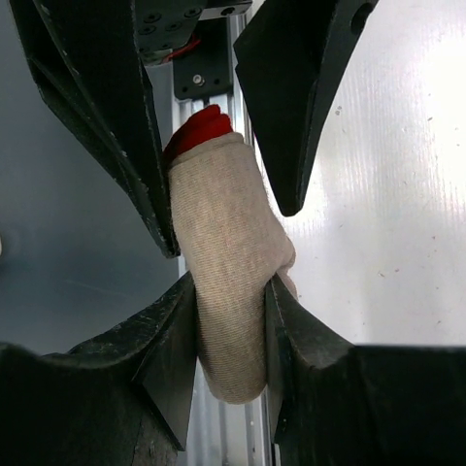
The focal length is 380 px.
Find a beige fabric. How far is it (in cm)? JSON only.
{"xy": [235, 245], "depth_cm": 11.8}
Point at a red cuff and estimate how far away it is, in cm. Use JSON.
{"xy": [210, 123], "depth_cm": 12.1}
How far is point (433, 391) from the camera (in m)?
0.03
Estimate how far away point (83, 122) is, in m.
0.13
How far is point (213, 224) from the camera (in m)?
0.12
